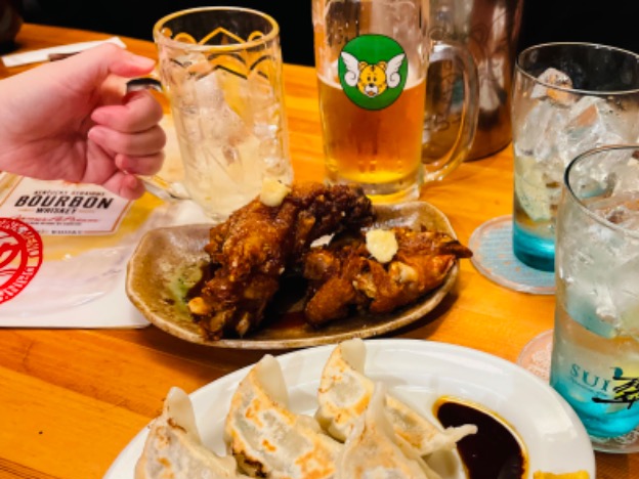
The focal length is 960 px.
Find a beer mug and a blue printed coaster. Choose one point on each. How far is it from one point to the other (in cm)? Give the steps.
Beer mug: pixel (223, 105), depth ≈ 59.4 cm
Blue printed coaster: pixel (505, 259), depth ≈ 59.0 cm
Gap across the image ≈ 19.8 cm
Depth gap = 59.4 - 59.0 = 0.4 cm
Distance = √(gap across the image² + depth gap²) = √(19.8² + 0.4²) = 19.8 cm
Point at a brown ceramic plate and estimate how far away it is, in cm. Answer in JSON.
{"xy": [282, 330], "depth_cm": 52.0}
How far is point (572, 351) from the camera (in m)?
0.454
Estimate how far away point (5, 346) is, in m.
0.510
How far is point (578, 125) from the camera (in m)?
0.529
